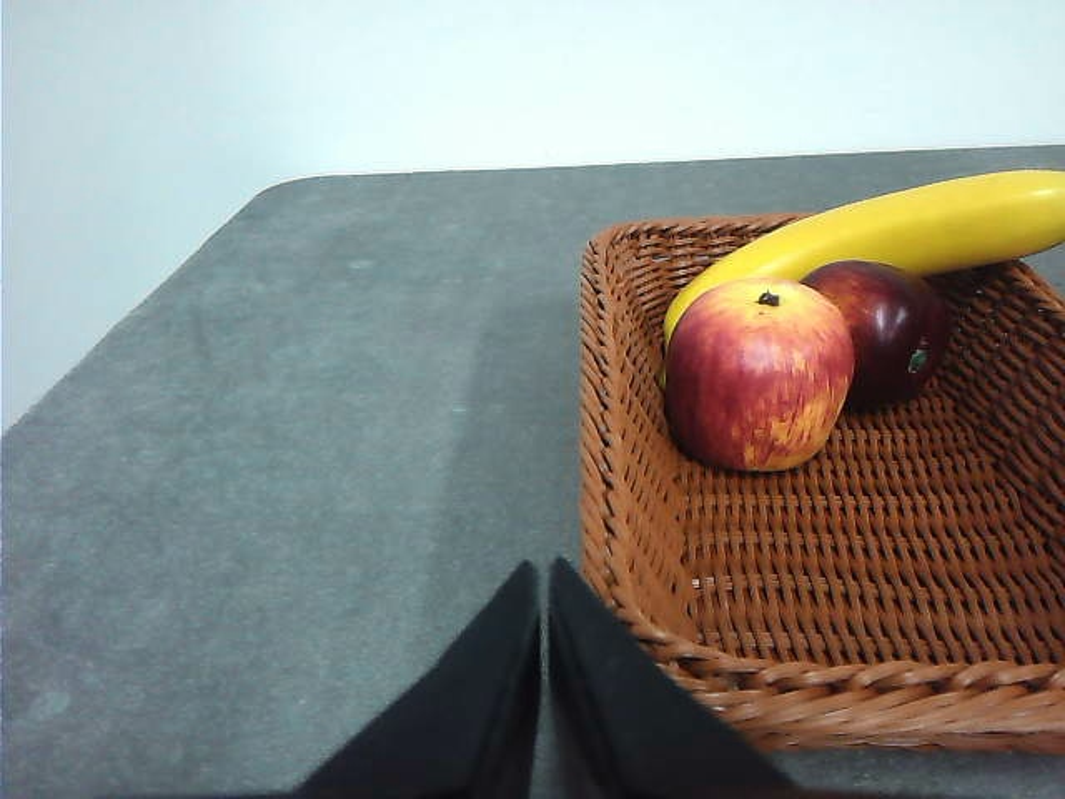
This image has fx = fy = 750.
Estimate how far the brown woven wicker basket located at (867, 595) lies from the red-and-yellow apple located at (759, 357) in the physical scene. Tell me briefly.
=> Roughly 3.5 inches in a straight line.
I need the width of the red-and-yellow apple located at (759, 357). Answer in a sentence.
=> It measures about 2.7 inches.
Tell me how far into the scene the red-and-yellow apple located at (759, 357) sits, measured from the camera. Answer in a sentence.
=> I'd estimate 10.6 inches.
